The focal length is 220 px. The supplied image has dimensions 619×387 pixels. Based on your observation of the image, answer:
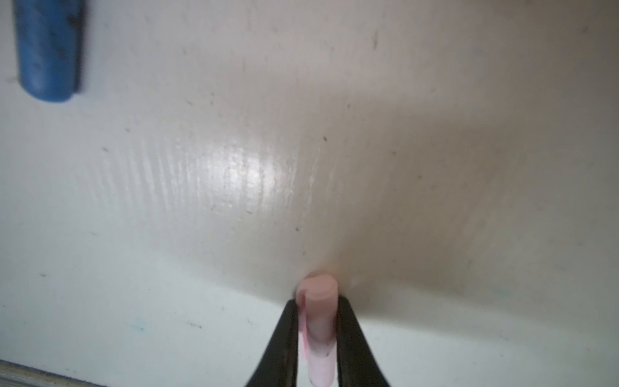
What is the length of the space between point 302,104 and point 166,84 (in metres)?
0.040

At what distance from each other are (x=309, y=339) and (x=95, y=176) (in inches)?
3.92

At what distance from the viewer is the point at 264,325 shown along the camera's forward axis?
10.5cm

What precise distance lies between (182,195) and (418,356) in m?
0.124

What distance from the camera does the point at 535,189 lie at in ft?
0.218

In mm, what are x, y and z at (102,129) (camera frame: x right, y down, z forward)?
(-70, -18, 71)

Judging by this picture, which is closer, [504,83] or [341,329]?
[504,83]

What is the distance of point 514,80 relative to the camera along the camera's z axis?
0.056 meters

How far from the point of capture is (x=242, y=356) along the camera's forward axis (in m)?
0.118

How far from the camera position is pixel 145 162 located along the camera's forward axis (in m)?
0.074

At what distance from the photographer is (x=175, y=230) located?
8.6 centimetres

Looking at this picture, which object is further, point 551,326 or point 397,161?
point 551,326

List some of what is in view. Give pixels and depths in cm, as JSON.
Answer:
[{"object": "pale pink pen cap", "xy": [318, 294], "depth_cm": 8.4}]

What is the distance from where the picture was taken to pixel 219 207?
80 millimetres

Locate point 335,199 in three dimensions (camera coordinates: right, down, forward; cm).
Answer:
(0.6, 0.4, 7.5)

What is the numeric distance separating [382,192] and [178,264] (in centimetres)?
8.9

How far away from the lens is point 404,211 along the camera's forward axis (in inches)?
2.91
